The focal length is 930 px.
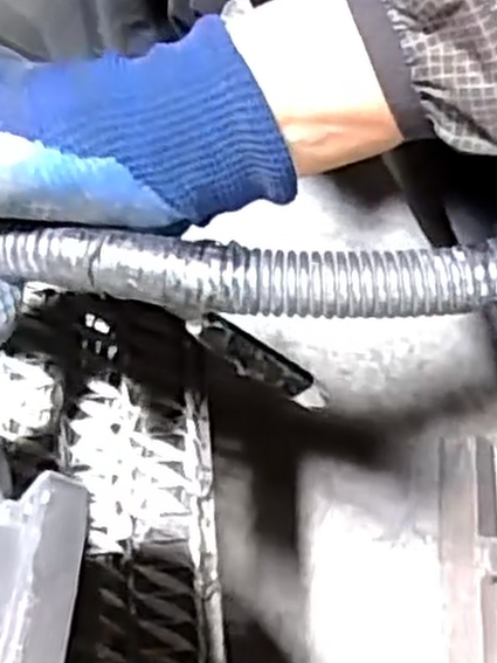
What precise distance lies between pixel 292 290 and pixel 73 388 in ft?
0.75

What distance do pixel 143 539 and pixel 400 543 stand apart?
268mm

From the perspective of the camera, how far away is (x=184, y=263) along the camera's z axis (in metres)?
0.28

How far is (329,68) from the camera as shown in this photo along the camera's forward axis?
0.28m

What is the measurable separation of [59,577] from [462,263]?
0.533 ft

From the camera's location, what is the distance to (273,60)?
278 millimetres

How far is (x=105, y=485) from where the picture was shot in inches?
18.47

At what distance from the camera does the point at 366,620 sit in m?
0.67

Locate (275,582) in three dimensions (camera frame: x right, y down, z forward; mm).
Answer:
(16, 163, 663)

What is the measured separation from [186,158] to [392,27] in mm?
73

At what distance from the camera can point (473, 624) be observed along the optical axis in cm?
64.5

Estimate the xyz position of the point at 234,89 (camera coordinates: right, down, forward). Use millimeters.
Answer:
(-4, -71, 268)

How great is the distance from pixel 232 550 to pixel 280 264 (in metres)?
0.42

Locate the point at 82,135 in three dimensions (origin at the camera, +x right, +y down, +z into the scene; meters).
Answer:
(-0.049, -0.058, 0.269)

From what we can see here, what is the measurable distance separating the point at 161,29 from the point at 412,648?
436 millimetres

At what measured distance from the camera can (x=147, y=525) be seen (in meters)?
0.47

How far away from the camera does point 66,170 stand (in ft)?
0.89

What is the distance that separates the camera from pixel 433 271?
11.09 inches
